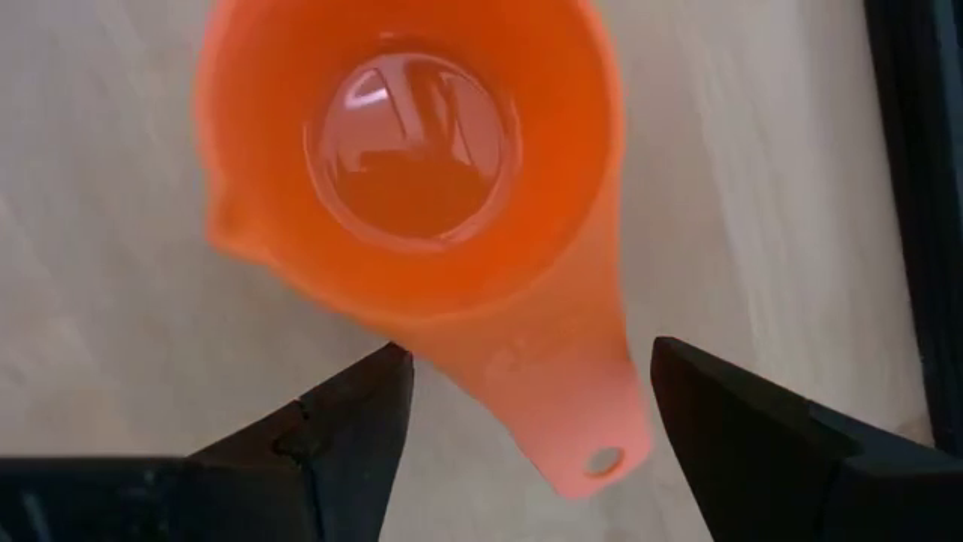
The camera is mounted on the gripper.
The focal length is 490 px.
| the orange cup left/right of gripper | left |
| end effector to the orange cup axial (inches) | 1.3 |
